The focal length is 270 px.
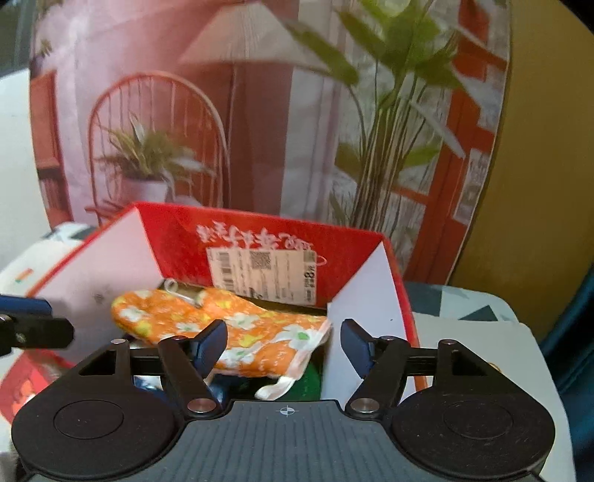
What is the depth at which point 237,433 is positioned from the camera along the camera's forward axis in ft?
0.159

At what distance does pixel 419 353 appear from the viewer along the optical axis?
0.083 m

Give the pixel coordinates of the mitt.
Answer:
(230, 324)

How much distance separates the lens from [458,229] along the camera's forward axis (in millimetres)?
482

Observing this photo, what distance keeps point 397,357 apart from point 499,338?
402mm

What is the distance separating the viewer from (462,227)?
478mm

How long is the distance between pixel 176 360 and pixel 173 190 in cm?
57.4

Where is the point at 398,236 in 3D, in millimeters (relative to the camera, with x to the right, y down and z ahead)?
(230, -46, 524)

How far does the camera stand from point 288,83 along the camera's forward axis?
0.418 metres

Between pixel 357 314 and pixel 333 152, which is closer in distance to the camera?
pixel 357 314

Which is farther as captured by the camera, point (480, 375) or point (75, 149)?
point (75, 149)

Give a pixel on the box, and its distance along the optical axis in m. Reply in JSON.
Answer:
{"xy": [267, 237], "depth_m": 0.308}

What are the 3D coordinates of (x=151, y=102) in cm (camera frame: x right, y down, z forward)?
(-27.8, -33.1, 47.1)

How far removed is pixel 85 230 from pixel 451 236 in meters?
0.793

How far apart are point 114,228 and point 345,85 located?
419mm

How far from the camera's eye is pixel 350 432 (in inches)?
1.90

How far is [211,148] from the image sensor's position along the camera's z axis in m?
0.511

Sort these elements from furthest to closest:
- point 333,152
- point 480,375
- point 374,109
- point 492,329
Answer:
point 333,152 > point 374,109 > point 492,329 > point 480,375

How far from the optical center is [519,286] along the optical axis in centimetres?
45.1
